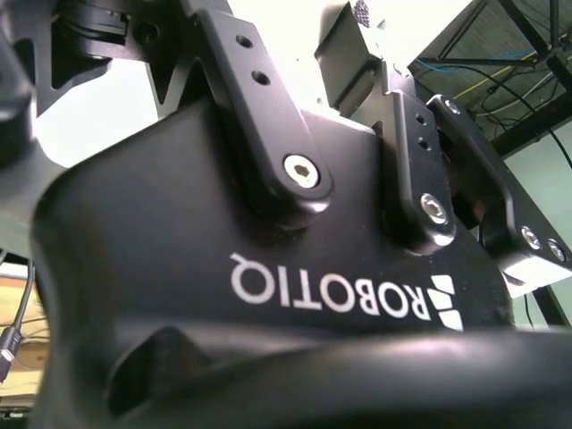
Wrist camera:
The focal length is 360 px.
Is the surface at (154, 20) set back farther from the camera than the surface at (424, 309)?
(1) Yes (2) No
1
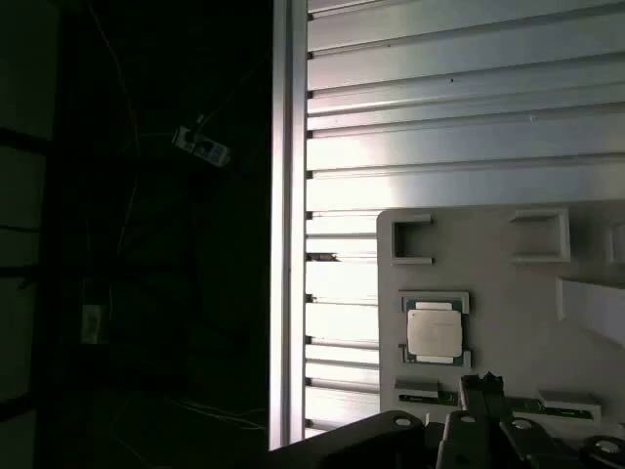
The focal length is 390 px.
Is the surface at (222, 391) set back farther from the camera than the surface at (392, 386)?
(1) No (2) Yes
2
